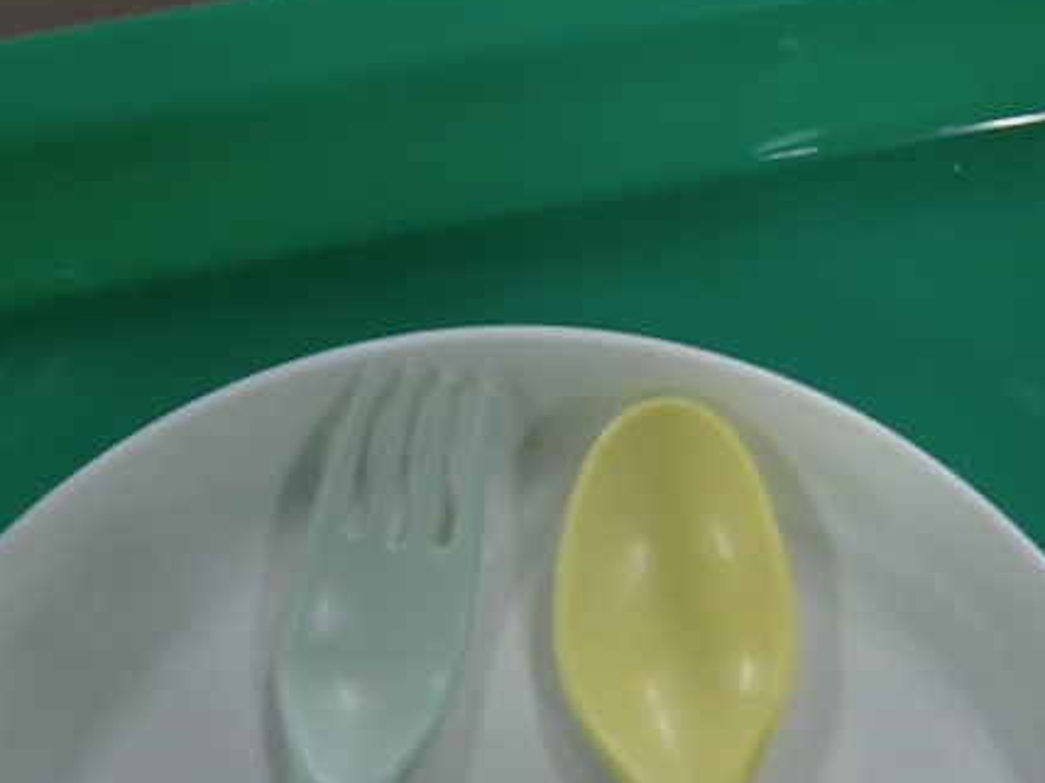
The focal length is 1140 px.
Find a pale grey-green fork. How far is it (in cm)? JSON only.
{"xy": [365, 622], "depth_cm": 15.7}
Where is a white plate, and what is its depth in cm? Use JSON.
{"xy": [989, 767], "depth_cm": 16.5}
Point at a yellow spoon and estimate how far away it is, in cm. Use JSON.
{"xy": [674, 622], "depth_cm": 15.6}
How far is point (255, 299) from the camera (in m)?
0.174
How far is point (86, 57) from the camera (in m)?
0.145
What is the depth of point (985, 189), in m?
0.180
